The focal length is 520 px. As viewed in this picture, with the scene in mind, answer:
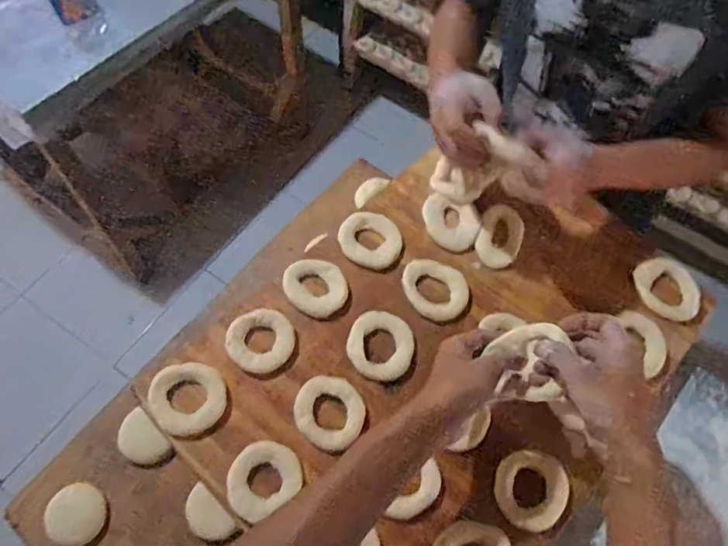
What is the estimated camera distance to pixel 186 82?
1302 millimetres

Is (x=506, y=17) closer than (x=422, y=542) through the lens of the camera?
No

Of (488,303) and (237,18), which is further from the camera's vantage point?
(237,18)

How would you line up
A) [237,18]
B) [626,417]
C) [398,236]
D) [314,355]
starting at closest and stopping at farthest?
1. [626,417]
2. [314,355]
3. [398,236]
4. [237,18]

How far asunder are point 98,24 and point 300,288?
957 mm

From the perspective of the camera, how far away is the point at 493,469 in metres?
0.54

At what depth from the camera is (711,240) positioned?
1.37 metres

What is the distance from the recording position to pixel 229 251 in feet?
5.44

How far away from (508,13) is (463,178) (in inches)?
8.52

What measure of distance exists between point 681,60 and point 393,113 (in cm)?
131.8

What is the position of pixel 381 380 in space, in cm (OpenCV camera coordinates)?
(1.9, 12.2, 58.8)

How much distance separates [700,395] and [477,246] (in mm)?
327

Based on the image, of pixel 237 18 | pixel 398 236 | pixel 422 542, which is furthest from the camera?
pixel 237 18

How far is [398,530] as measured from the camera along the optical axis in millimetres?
520

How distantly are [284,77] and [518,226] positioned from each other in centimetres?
121.5

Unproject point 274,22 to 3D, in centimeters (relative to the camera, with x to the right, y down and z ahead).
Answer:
(-25.5, -71.7, 147.5)

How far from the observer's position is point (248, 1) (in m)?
1.36

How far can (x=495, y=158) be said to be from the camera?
22.15 inches

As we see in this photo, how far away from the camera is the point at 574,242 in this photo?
2.236 ft

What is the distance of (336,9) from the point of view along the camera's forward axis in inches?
70.93

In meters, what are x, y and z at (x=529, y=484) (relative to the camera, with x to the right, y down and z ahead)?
(0.172, 0.220, 0.537)

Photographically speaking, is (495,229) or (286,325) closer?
(286,325)

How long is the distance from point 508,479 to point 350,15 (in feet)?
5.32
